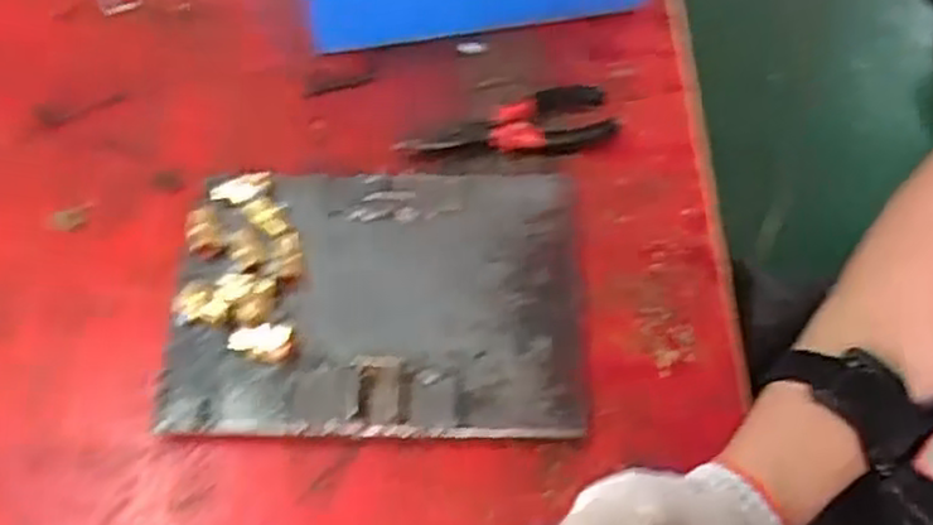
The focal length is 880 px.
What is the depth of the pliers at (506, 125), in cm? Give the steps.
Opposite edges: (398, 150), (605, 99)
Actual size across the line of sight ≈ 15.6 cm
Apparent size = √((605 - 398)² + (150 - 99)²) = 213 px
Distance = focal length × actual size / apparent size = 880 × 15.6 / 213 = 64.5 cm
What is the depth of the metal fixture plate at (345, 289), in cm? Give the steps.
Opposite edges: (172, 306), (582, 306)
Actual size across the line of sight ≈ 26.1 cm
Apparent size = 582 - 172 = 410 px
Distance = focal length × actual size / apparent size = 880 × 26.1 / 410 = 56.0 cm
